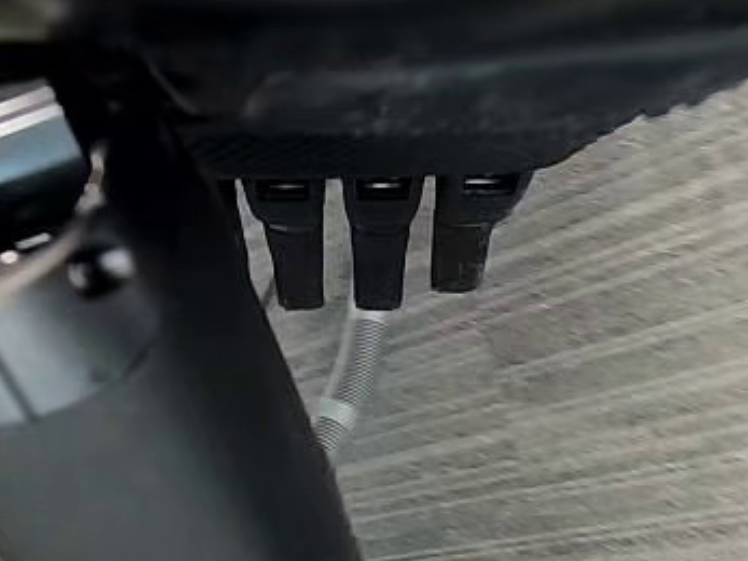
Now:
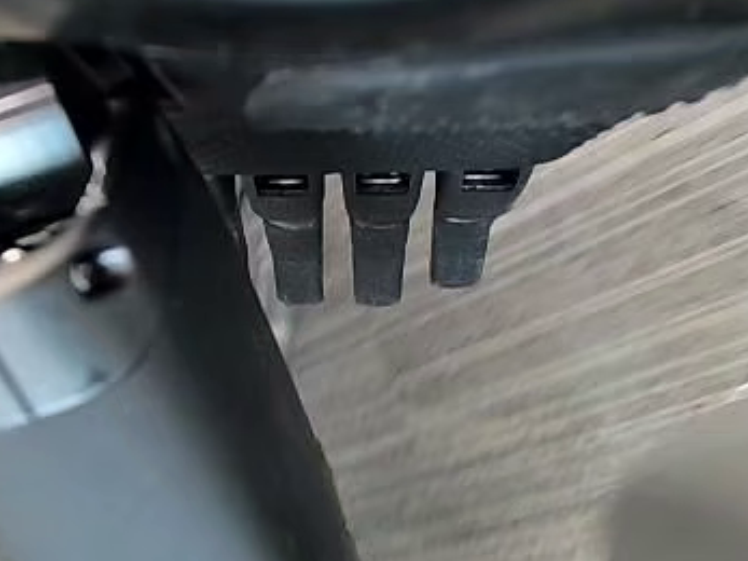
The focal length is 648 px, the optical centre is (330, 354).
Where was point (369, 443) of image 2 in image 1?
[460, 440]
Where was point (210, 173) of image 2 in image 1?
on the gripper
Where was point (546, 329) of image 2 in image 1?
[687, 331]
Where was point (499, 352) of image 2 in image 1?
[625, 353]
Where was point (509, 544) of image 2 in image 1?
out of view
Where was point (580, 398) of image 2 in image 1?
[722, 413]
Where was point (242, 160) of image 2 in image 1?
on the gripper
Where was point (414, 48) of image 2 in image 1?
on the gripper
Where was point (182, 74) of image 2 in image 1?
on the gripper
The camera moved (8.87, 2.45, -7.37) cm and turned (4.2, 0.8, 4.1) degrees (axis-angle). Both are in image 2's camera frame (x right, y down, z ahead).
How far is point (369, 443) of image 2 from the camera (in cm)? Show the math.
Match in image 1: (460, 440)
Lens distortion: small
With the camera's turn undone = (460, 440) rotated by (-4.2, -0.8, -4.1) degrees = (460, 479)
Shift in x = 460 - 369 = 91 px
Pixels from centre = 460 - 330 = 130 px
Depth = (focal length × move right - pixels from centre × move ahead) / shift = (648 × 8.87 - 130 × (-7.37)) / 91 = (5747.76 - (-958.1)) / 91 = 6705.86 / 91 = 73.7 cm
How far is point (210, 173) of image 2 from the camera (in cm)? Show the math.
Match in image 1: it moves with the camera, so can't triangulate
Estimated depth ≈ 10.2 cm
